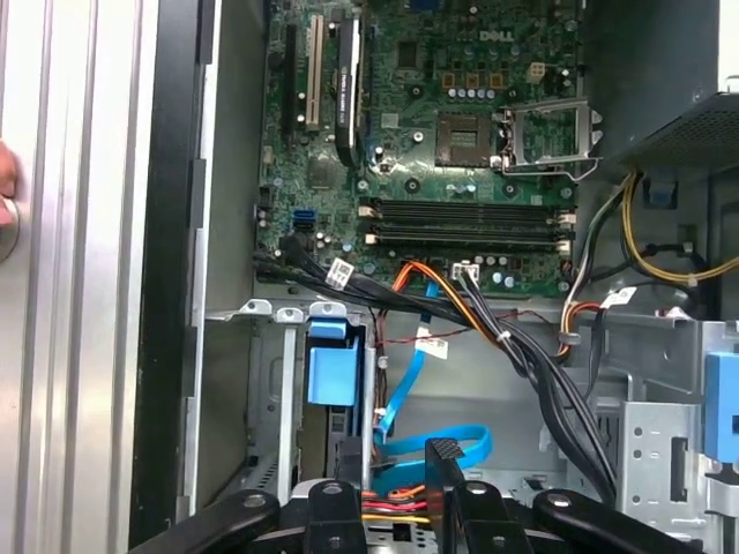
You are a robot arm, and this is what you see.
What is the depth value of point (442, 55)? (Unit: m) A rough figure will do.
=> around 0.36 meters
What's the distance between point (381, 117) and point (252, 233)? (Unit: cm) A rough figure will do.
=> around 14 centimeters
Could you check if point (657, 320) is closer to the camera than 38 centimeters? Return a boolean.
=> true
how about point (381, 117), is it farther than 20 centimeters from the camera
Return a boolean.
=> true
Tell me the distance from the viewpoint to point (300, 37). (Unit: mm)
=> around 360 millimeters
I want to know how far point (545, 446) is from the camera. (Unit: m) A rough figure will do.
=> around 0.30 meters
